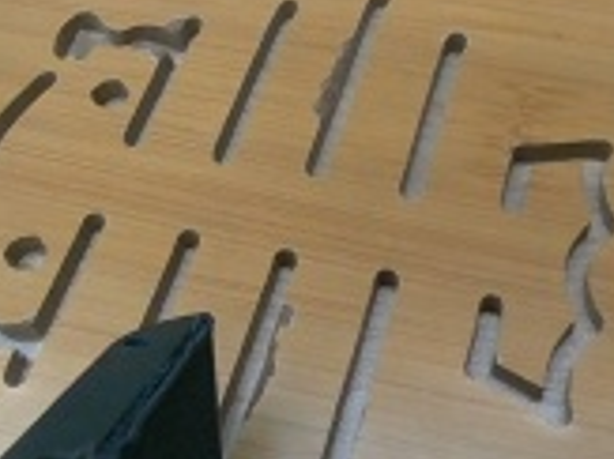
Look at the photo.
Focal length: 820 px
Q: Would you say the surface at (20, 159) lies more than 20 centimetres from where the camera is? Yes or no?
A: no
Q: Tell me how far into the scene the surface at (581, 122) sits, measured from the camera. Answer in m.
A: roughly 0.129 metres
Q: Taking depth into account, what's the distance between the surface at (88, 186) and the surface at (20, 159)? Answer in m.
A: roughly 0.013 metres
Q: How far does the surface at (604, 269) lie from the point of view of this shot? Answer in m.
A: roughly 0.115 metres
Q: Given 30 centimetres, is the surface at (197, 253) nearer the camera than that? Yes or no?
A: yes
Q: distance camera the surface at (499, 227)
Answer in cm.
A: roughly 12.1 centimetres
